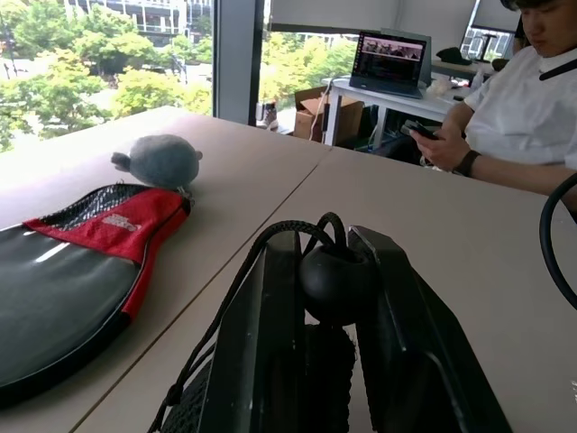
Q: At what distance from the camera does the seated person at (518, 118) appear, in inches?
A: 33.2 inches or so.
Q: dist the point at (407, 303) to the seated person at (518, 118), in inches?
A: About 38.1 inches.
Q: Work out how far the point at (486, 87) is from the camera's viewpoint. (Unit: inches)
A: I'd say 36.4 inches.
